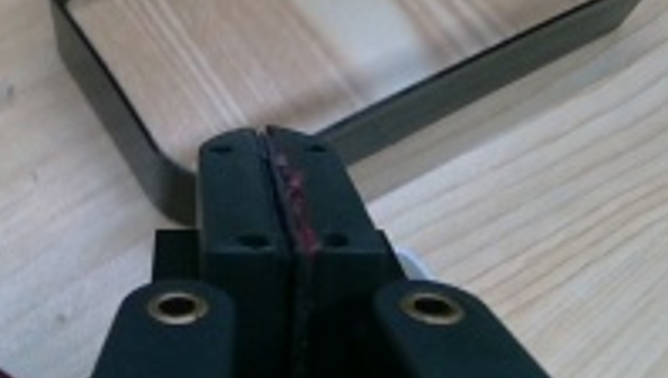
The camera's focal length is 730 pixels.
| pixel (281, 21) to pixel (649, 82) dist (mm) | 130 |
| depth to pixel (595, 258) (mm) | 234 |
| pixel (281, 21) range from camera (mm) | 243 |
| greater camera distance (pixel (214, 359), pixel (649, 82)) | pixel (649, 82) |
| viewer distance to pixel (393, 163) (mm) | 235 |
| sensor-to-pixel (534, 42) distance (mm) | 242 |
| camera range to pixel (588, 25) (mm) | 261 |
